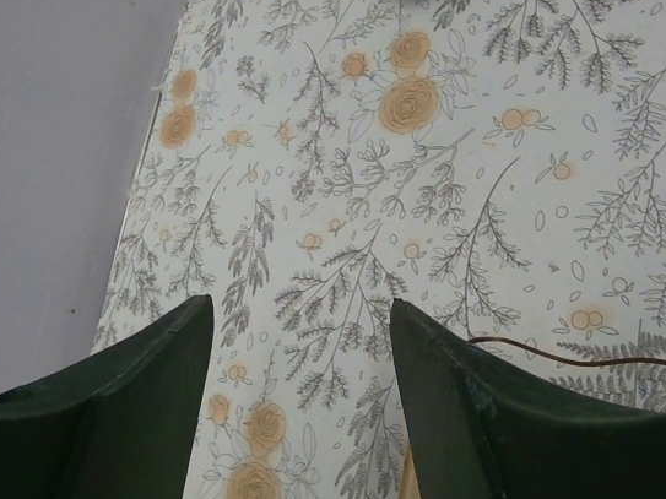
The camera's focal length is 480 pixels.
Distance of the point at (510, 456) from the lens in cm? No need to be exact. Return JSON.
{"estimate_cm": 6}

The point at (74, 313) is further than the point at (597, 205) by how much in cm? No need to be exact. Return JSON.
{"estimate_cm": 14}

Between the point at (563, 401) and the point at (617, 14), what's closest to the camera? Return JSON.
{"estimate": "point at (563, 401)"}

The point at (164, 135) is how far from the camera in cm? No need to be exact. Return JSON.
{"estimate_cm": 41}

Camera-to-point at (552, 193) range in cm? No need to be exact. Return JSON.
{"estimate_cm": 26}

